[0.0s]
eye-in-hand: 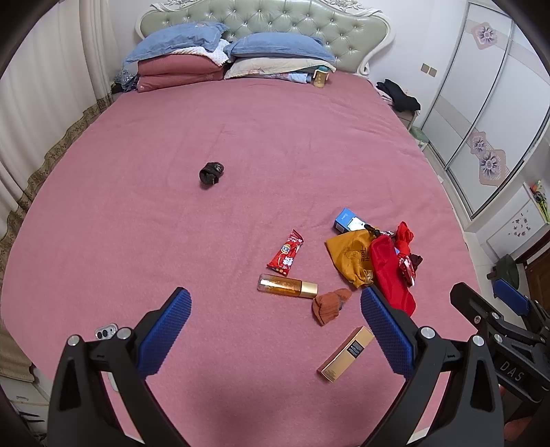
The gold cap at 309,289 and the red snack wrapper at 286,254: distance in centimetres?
Approx. 8.8 cm.
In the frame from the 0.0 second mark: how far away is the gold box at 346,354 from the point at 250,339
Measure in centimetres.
Approx. 17.6 cm.
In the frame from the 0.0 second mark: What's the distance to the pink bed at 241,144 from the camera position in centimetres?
Approx. 64.8 cm.
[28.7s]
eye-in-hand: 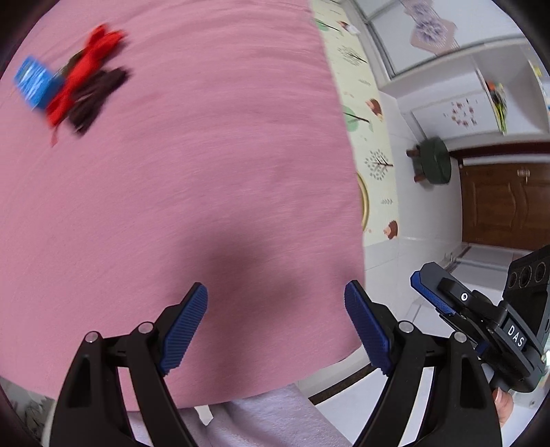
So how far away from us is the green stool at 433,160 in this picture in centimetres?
Approx. 97.1 cm.
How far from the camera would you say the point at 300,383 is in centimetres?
Approx. 97.1 cm.
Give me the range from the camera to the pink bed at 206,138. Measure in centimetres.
Approx. 21.2 cm.
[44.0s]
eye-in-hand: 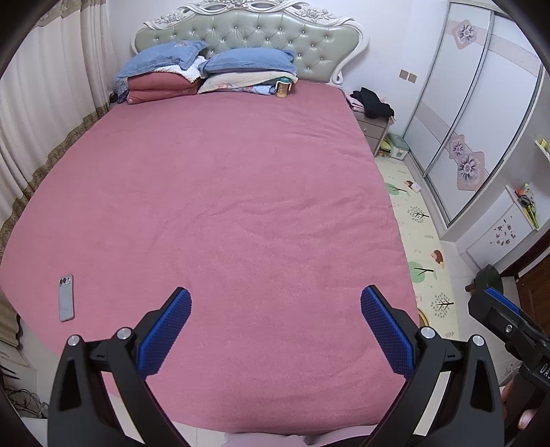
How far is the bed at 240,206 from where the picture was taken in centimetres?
Approx. 62.0 cm.
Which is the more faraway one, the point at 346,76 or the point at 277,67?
The point at 346,76.
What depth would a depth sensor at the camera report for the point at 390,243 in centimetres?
Approx. 59.9 cm.
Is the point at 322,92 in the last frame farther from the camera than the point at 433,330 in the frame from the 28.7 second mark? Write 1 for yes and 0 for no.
1
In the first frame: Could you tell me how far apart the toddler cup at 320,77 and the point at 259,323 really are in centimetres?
Approx. 128.8 cm.
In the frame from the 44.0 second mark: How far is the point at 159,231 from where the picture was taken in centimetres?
Approx. 54.2 cm.
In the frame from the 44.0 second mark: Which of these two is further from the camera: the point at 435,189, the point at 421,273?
The point at 435,189.
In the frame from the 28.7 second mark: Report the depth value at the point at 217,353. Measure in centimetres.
Approx. 22.7 cm.
